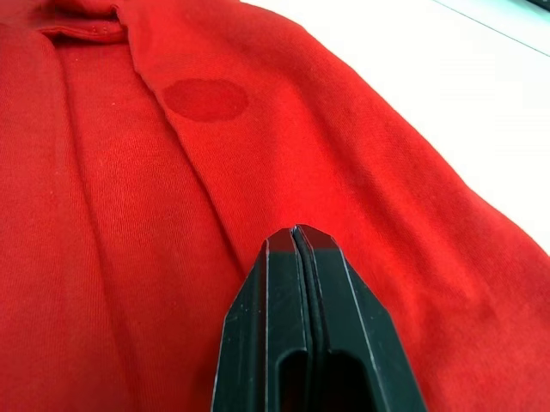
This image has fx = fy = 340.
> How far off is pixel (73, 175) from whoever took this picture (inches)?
4.3 inches.
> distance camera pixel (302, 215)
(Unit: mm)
102 millimetres.
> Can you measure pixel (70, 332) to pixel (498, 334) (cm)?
10.6 centimetres.
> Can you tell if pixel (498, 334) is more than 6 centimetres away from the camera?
Yes.
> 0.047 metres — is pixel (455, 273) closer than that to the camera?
No.
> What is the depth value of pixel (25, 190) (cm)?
10.4 centimetres.
